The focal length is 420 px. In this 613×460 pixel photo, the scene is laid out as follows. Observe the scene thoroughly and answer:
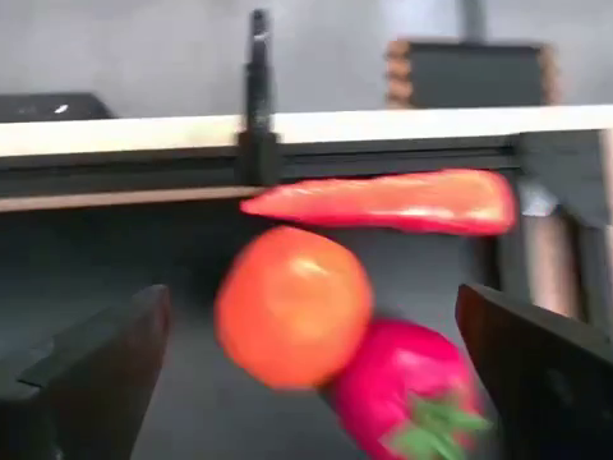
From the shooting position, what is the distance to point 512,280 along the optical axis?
0.862ft

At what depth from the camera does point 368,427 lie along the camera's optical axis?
19.9 cm

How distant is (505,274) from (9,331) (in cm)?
29.7

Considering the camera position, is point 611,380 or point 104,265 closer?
point 611,380

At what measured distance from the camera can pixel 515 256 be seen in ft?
0.86

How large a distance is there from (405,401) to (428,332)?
0.04 m

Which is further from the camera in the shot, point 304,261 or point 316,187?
point 316,187

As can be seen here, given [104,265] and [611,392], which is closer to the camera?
[611,392]

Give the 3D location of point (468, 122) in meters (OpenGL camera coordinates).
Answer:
(0.108, 0.072, -0.284)

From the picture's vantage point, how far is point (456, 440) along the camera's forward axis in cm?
20.2

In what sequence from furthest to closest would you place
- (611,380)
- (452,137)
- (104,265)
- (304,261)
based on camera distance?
(452,137) > (104,265) > (304,261) > (611,380)

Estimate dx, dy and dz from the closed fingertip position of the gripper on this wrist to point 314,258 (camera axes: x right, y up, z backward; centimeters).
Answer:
(0.0, 0.5, -8.9)

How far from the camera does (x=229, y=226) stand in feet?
0.82

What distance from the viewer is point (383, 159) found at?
0.26 meters

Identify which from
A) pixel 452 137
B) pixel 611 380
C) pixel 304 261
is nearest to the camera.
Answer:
pixel 611 380

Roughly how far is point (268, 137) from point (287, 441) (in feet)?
0.58

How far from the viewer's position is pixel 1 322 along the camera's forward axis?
8.90 inches

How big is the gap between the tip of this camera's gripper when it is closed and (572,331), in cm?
5.4

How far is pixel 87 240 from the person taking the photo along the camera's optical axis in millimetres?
238

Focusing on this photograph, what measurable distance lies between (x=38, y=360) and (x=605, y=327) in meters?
0.31

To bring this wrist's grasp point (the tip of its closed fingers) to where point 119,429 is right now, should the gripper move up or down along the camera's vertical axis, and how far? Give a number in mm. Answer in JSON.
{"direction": "down", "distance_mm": 20}

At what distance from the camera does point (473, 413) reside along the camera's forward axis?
0.21 m

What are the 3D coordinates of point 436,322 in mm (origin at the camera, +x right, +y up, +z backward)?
(81, -58, -264)

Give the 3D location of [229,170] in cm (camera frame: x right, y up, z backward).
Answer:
(-4.5, 3.5, -24.0)

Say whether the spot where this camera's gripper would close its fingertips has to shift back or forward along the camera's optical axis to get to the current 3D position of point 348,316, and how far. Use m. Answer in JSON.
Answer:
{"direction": "forward", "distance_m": 0.084}

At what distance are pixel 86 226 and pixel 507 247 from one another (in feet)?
0.84
